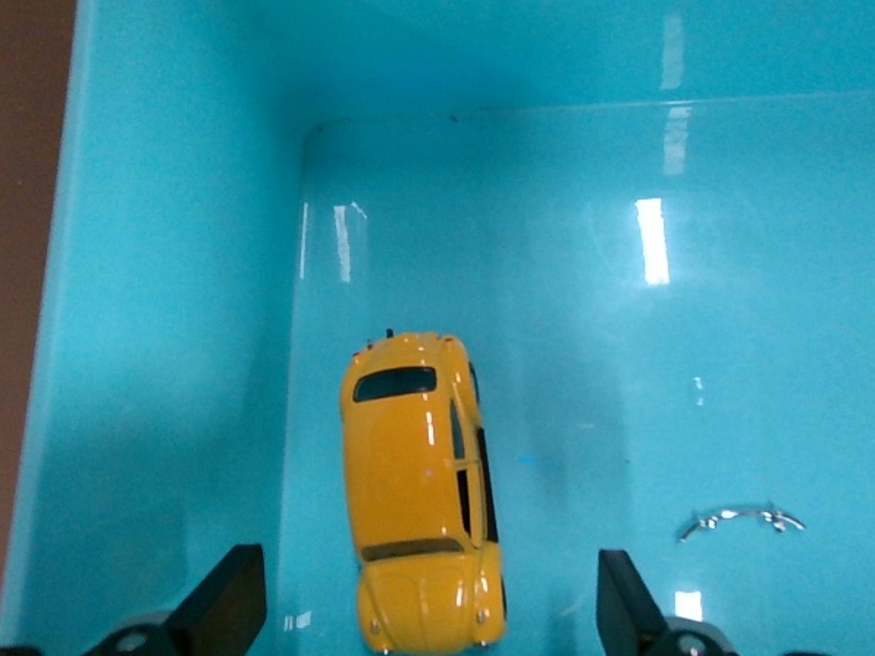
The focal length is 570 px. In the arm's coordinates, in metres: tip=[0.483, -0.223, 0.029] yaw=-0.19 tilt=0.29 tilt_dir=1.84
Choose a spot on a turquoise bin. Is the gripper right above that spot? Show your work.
Turquoise bin: pixel (664, 209)
Spot straight below the gripper: (438, 558)
Gap right in the picture ≈ 0.077 m
Gap up in the picture ≈ 0.117 m
Picture right, in the arm's axes = (cos(yaw), sin(yaw)) = (cos(-0.19), sin(-0.19)) = (0.982, -0.189)
Picture up, in the arm's axes = (-sin(yaw), cos(yaw)) = (0.189, 0.982)
Move = gap right · picture right + gap up · picture up = 0.077 · (0.982, -0.189) + 0.117 · (0.189, 0.982) = (0.098, 0.100) m
New position = tip + move = (0.483, -0.223) + (0.098, 0.100) = (0.581, -0.123) m
Length of the move = √(0.098² + 0.100²) = 0.140 m
Lined up (within 0.02 m)? 0.140 ≥ 0.02, so no
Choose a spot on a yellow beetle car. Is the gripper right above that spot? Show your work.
Yellow beetle car: pixel (419, 487)
Spot straight below the gripper: (438, 558)
Gap right in the picture ≈ -0.005 m
Gap up in the picture ≈ 0.021 m
Picture right, in the arm's axes = (cos(yaw), sin(yaw)) = (cos(-0.19), sin(-0.19)) = (0.982, -0.189)
Picture up, in the arm's axes = (-sin(yaw), cos(yaw)) = (0.189, 0.982)
Move = gap right · picture right + gap up · picture up = -0.005 · (0.982, -0.189) + 0.021 · (0.189, 0.982) = (-0.001, 0.022) m
New position = tip + move = (0.483, -0.223) + (-0.001, 0.022) = (0.482, -0.201) m
Length of the move = √((-0.001)² + 0.022²) = 0.022 m
Lined up (within 0.02 m)? 0.022 ≥ 0.02, so no
